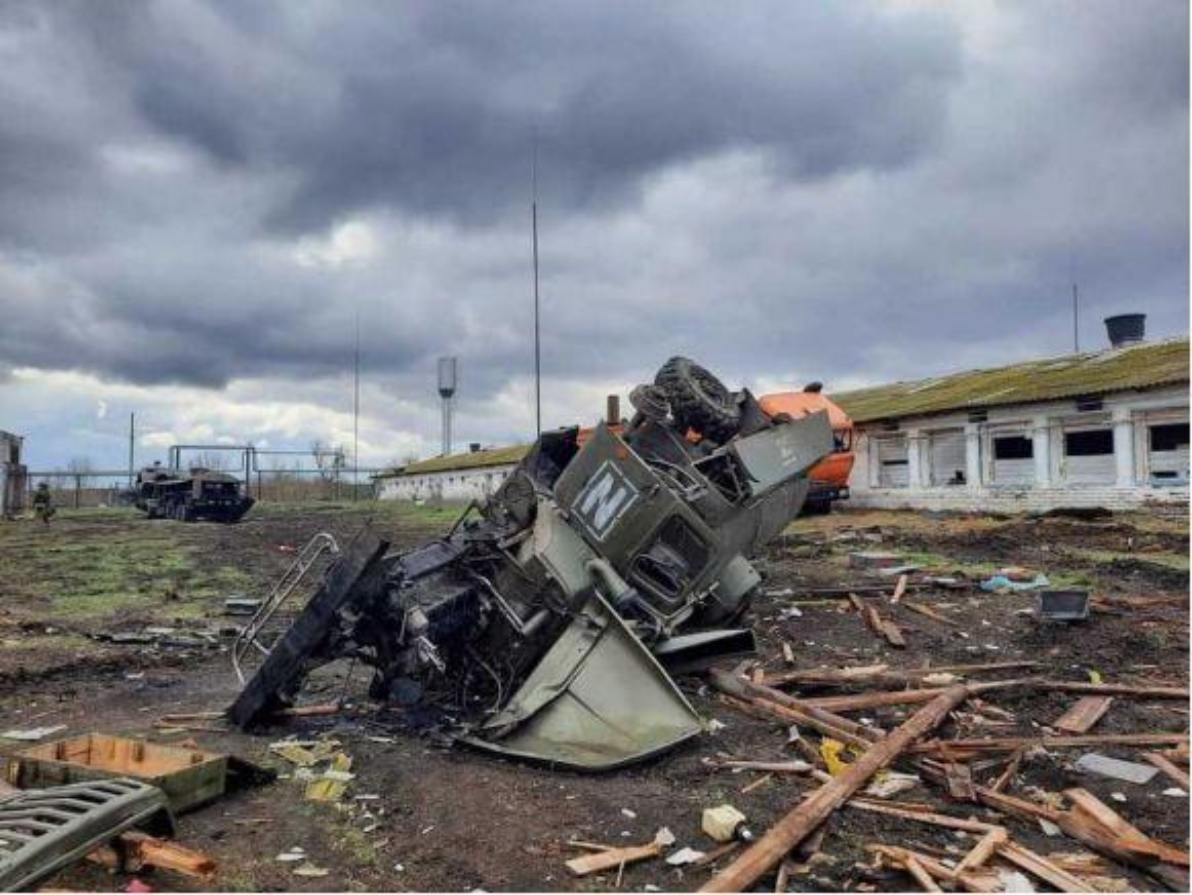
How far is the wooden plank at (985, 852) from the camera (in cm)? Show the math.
Opposite edges: (1003, 827), (960, 872)
True size ≈ 27.2 cm
Size in the image = √((1003 - 960)² + (872 - 827)²) = 62 px
Focal length ≈ 900 px
Depth = focal length · true size / size in the image = 900 · 27.2 / 62 = 394.8 cm
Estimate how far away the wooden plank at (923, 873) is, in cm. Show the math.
Opposite edges: (906, 855), (938, 892)
True size ≈ 20.1 cm
Size in the image = √((938 - 906)² + (892 - 855)²) = 49 px
Depth = focal length · true size / size in the image = 900 · 20.1 / 49 = 369.2 cm
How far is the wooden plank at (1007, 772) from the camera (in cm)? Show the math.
Opposite edges: (1026, 750), (995, 791)
True size ≈ 28.1 cm
Size in the image = √((1026 - 995)² + (791 - 750)²) = 51 px
Depth = focal length · true size / size in the image = 900 · 28.1 / 51 = 495.9 cm
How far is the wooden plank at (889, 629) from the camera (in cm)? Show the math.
Opposite edges: (873, 616), (905, 648)
True size ≈ 41.3 cm
Size in the image = √((905 - 873)² + (648 - 616)²) = 45 px
Depth = focal length · true size / size in the image = 900 · 41.3 / 45 = 826.0 cm
